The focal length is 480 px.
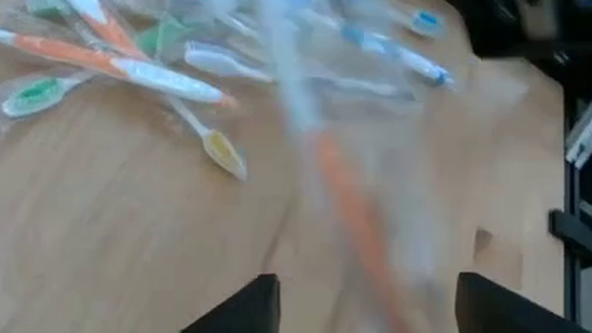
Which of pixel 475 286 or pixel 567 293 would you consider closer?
pixel 475 286

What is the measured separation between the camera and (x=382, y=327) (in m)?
0.28

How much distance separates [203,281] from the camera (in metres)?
0.25

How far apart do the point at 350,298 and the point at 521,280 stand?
15.4 cm

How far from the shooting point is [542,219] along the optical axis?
1.283 ft

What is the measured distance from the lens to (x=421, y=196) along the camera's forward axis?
1.129 ft

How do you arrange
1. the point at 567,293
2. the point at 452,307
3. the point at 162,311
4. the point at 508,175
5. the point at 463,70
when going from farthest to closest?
1. the point at 463,70
2. the point at 508,175
3. the point at 567,293
4. the point at 452,307
5. the point at 162,311

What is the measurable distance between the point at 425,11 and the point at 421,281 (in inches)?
10.95

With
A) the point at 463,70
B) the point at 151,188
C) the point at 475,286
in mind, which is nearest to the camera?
the point at 475,286

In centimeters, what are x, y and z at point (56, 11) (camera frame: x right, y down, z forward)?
(-13.5, -8.7, 28.5)

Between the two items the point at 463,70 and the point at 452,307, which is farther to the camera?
the point at 463,70

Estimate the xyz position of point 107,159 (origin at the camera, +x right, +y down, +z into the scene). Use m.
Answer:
(-0.100, -0.003, 0.260)

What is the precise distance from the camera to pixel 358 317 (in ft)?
0.90

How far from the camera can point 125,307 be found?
0.743ft

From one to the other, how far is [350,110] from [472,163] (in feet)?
0.38

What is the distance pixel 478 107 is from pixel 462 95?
0.063 feet

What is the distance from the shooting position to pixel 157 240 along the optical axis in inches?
9.80

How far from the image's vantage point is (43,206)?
23.5 cm

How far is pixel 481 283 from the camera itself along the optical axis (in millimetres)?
95

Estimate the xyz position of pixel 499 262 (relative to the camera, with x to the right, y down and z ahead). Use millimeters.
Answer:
(152, 72, 345)

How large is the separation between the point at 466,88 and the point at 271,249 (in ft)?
0.86

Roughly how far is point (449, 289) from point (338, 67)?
7.23 inches
